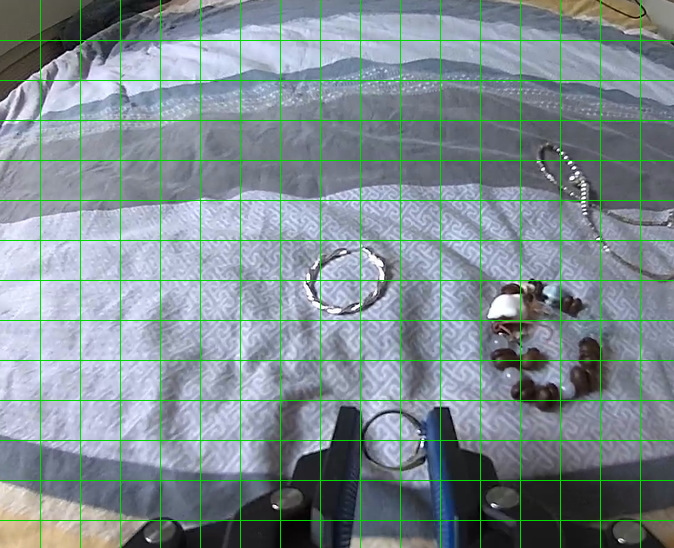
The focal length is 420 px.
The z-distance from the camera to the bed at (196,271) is 22 centimetres.
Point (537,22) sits 68 centimetres from the camera.
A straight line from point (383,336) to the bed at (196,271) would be 11 centimetres long.
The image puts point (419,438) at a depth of 15 centimetres.
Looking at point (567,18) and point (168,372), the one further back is point (567,18).
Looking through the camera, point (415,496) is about 13 centimetres away.
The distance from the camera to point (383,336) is 18 centimetres.
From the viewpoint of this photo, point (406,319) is 18 centimetres away.
